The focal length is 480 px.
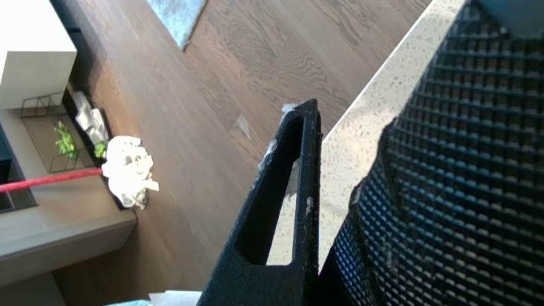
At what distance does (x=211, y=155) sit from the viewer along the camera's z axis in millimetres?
2074

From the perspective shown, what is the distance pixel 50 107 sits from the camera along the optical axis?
2.798m

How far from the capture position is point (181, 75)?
2127 millimetres

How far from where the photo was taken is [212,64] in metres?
1.967

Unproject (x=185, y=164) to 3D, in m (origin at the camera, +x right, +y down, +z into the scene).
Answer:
(-0.388, 0.049, 2.224)

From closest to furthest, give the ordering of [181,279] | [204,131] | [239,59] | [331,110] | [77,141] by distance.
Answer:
[331,110] → [239,59] → [204,131] → [181,279] → [77,141]

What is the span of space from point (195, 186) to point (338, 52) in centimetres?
100.8

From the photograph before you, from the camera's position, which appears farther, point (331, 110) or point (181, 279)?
point (181, 279)

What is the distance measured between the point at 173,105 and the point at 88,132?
0.786 meters

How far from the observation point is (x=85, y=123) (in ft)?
8.991

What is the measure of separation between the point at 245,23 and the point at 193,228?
99.7 centimetres

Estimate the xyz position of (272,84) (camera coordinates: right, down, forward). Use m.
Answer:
(0.005, -0.256, 1.744)

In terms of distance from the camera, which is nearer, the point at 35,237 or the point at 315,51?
the point at 315,51

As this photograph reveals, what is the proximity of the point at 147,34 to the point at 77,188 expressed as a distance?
2.914 ft

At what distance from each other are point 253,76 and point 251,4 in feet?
0.873

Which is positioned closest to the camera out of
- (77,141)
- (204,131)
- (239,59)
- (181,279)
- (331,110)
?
(331,110)

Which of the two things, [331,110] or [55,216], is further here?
[55,216]

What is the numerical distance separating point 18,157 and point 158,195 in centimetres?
75.5

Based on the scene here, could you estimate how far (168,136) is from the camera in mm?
2280

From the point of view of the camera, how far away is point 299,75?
1644mm

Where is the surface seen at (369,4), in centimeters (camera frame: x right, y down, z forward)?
(29.3, -45.1, 138.4)

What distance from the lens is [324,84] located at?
5.158 ft

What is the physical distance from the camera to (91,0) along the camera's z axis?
2576 millimetres
